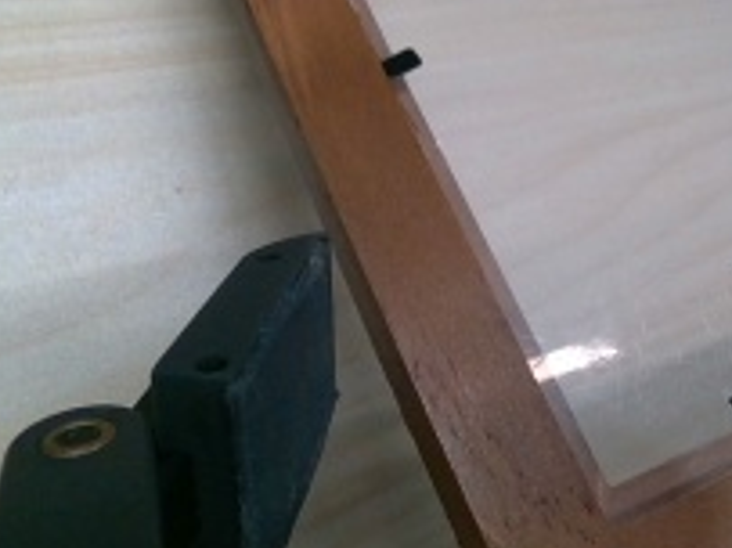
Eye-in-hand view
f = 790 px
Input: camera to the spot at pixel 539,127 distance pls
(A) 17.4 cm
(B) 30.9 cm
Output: A
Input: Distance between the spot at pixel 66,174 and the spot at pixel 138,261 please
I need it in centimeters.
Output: 1.9 cm
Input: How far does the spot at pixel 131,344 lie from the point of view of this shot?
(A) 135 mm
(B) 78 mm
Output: A
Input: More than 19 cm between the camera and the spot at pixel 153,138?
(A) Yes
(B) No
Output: B
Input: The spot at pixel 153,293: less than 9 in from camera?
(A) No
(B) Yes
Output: B
